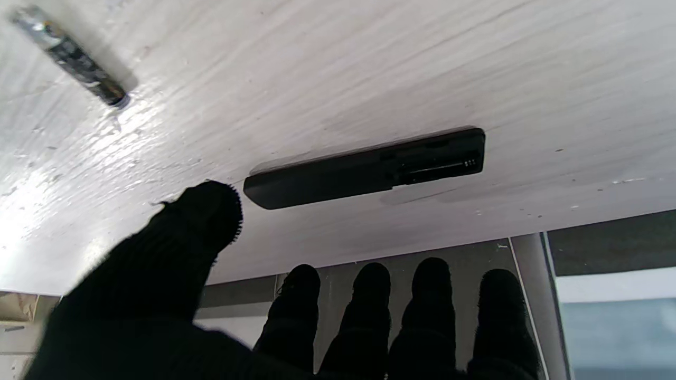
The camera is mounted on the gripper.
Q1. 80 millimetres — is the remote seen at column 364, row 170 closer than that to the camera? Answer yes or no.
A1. no

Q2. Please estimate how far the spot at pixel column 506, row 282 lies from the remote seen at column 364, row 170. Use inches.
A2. 3.5 inches

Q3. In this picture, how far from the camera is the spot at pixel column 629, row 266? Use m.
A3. 0.283 metres

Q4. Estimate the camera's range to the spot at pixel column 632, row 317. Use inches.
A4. 10.7 inches

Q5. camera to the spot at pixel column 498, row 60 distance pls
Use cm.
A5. 11.5 centimetres

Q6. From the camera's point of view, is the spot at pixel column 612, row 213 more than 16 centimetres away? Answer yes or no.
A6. yes

